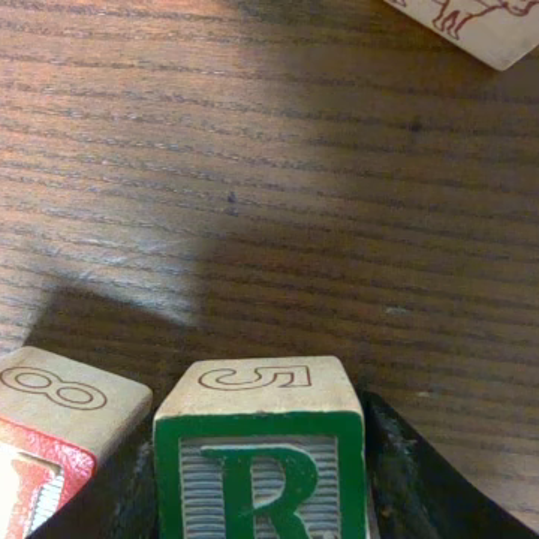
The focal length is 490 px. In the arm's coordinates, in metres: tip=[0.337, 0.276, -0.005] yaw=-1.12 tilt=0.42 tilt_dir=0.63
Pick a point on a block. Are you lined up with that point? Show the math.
Block: pixel (259, 425)
Spot straight below the gripper: (255, 445)
Gap right in the picture: about 0.002 m
Gap up in the picture: about 0.013 m
Picture right, in the arm's axes = (cos(yaw), sin(yaw)) = (cos(-1.12), sin(-1.12)) = (0.436, -0.900)
Picture up, in the arm's axes = (-sin(yaw), cos(yaw)) = (0.900, 0.436)
Move = gap right * picture right + gap up * picture up = 0.002 * (0.436, -0.900) + 0.013 * (0.900, 0.436) = (0.013, 0.004) m
Target = tip + move = (0.337, 0.276) + (0.013, 0.004) = (0.350, 0.280) m
Length of the move = sqrt(0.013^2 + 0.004^2) = 0.014 m
Lined up (within 0.02 m)? 0.014 < 0.02, so yes
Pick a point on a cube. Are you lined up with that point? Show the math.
Cube: pixel (14, 428)
Spot straight below the gripper: (255, 445)
Gap right in the picture: about -0.034 m
Gap up in the picture: about 0.011 m
Picture right, in the arm's axes = (cos(yaw), sin(yaw)) = (cos(-1.12), sin(-1.12)) = (0.436, -0.900)
Picture up, in the arm's axes = (-sin(yaw), cos(yaw)) = (0.900, 0.436)
Move = gap right * picture right + gap up * picture up = -0.034 * (0.436, -0.900) + 0.011 * (0.900, 0.436) = (-0.005, 0.035) m
Target = tip + move = (0.337, 0.276) + (-0.005, 0.035) = (0.332, 0.311) m
Length of the move = sqrt((-0.005)^2 + 0.035^2) = 0.035 m
Lined up (within 0.02 m)? 0.035 >= 0.02, so no
